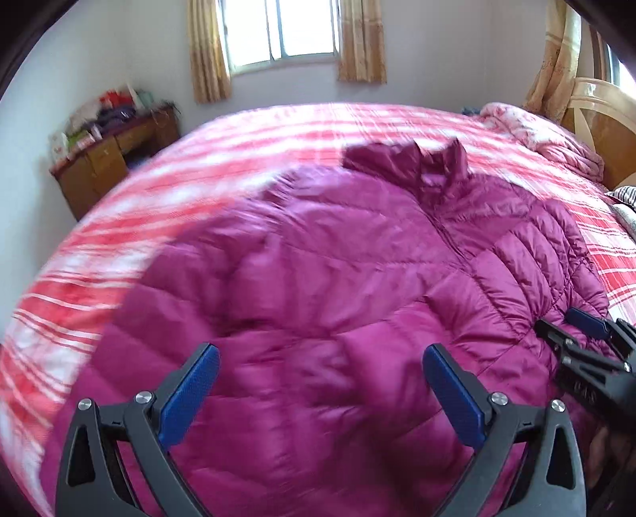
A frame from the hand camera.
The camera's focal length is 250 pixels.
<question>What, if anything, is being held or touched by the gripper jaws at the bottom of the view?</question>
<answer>Nothing clearly gripped; they're over a purple jacket</answer>
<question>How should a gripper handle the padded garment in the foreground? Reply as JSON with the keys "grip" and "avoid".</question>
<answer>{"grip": "pinch a fold of the fabric gently", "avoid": "snagging or tearing the thin quilted shell"}</answer>
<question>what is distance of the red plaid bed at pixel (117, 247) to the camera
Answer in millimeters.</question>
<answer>254</answer>
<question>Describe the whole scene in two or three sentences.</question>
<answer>A purple quilted jacket is spread out on a bed with a red and white patterned cover. Black gripper parts with blue pads reach in from the bottom and right edges. Behind the bed are a window with yellowish curtains and a wooden desk piled with clutter.</answer>
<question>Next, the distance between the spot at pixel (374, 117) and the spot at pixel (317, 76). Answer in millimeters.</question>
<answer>1183</answer>
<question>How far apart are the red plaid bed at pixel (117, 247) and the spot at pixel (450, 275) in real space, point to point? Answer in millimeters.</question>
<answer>395</answer>
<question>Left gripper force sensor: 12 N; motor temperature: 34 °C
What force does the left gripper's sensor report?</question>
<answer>The left gripper's sensor reports a force of 12 N.</answer>
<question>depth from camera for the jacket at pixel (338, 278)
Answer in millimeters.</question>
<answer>164</answer>
